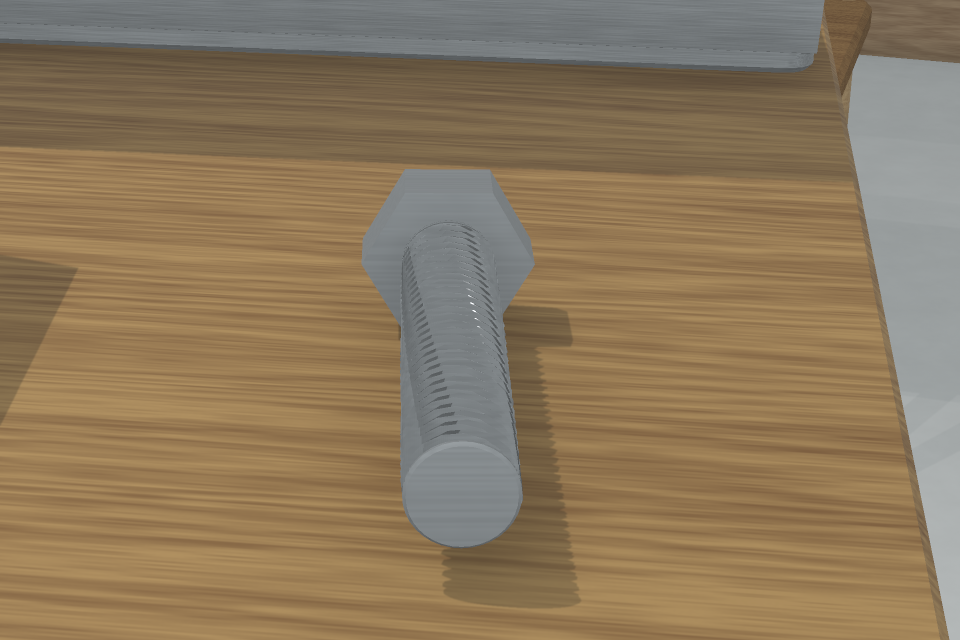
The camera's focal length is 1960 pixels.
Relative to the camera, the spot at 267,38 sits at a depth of 61 centimetres.
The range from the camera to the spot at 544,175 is 51 centimetres.
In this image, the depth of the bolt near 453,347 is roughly 34 centimetres.
